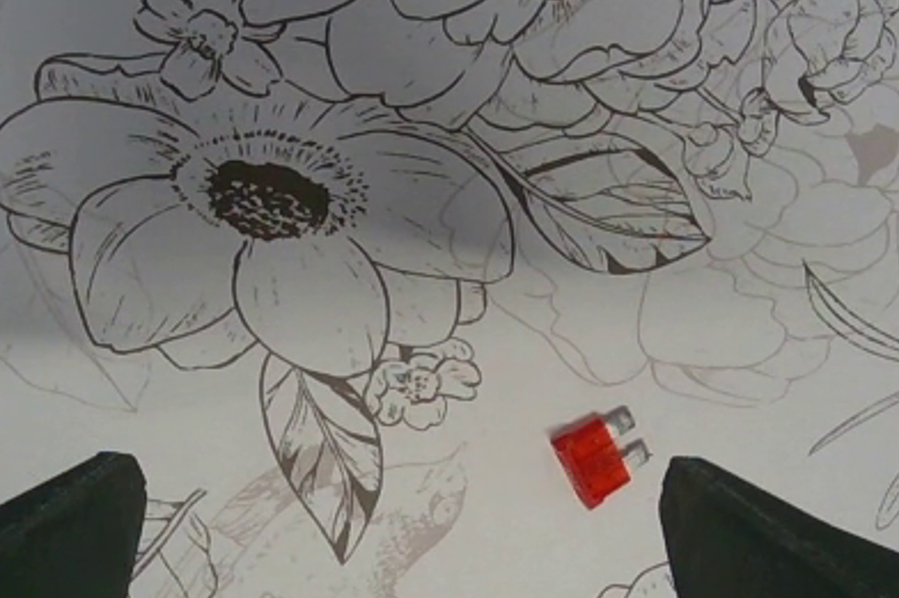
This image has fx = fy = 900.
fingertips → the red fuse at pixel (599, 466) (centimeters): 7.4
